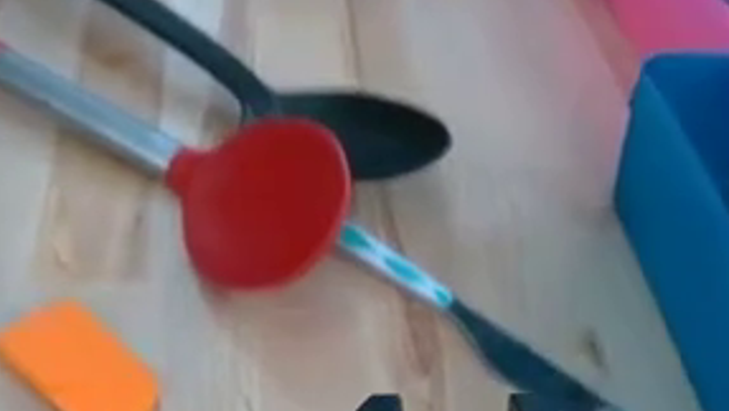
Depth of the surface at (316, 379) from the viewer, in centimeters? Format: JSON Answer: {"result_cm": 29.3}
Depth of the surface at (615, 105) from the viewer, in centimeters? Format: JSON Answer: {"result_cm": 44.3}
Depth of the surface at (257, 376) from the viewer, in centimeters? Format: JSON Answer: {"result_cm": 29.2}
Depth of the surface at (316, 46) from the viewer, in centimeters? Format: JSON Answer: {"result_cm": 45.5}
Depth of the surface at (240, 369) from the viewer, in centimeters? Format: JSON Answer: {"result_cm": 29.3}
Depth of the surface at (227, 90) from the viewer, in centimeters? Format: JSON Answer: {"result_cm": 41.7}
